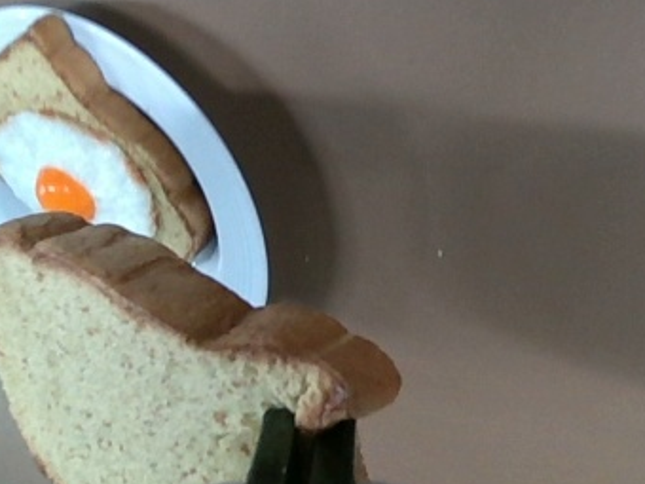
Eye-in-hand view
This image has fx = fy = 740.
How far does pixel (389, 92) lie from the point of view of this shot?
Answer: 31.0 cm, roughly.
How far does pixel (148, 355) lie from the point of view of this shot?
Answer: 18.0 cm, roughly.
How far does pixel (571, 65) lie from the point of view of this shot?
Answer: 26.8 cm, roughly.
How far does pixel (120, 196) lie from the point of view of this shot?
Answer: 36.2 cm, roughly.
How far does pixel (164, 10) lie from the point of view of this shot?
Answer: 34.3 cm, roughly.
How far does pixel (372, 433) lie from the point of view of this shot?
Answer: 42.9 cm, roughly.
